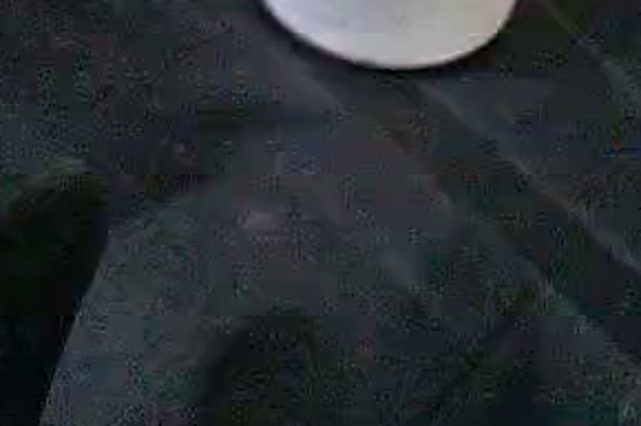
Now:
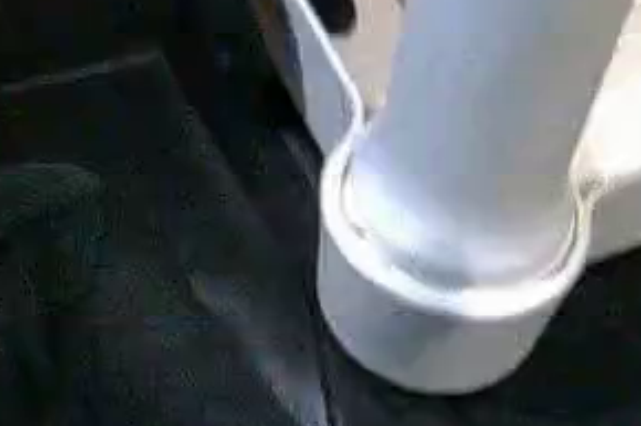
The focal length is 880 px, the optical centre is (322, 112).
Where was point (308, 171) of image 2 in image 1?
out of view
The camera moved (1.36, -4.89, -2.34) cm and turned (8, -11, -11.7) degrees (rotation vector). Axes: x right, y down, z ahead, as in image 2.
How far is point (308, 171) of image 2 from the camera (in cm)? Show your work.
Match in image 1: out of view, so can't triangulate
Estimated depth ~ 24.8 cm
